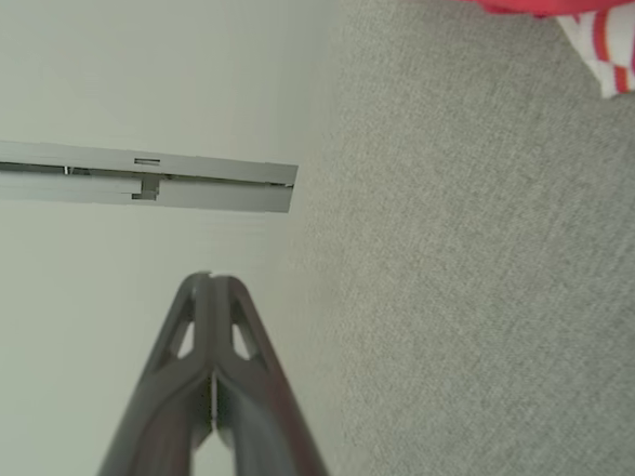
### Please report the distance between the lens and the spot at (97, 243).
70.4 cm

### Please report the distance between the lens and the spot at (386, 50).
28.5 cm

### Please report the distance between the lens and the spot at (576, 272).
17.2 cm

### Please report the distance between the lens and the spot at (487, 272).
20.6 cm

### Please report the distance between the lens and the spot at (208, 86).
69.1 cm

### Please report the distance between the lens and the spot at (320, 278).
35.1 cm

